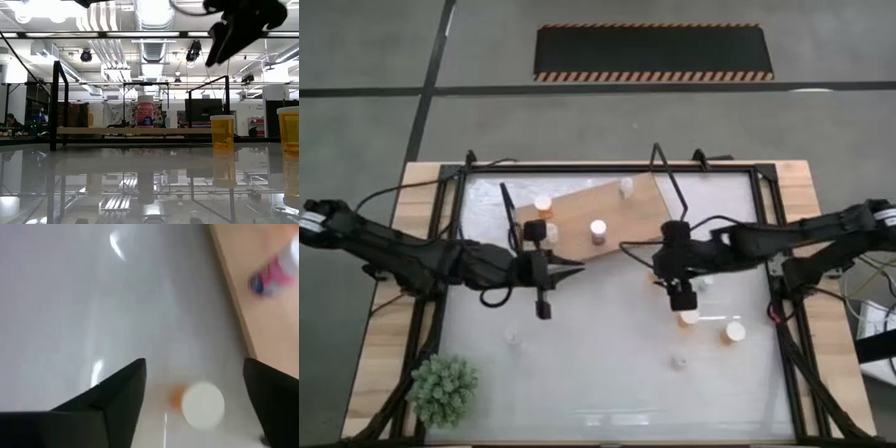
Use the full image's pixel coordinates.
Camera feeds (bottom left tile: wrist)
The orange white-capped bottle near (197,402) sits 4.1 inches from the gripper's fingertips.
